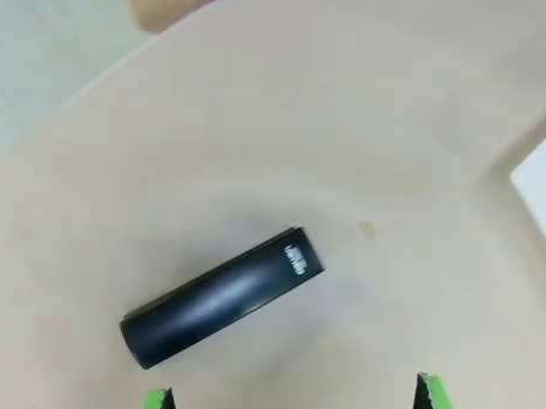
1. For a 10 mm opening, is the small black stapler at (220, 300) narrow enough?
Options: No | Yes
No
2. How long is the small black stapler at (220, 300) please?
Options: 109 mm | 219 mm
109 mm
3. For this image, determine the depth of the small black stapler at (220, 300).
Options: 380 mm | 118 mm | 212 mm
212 mm
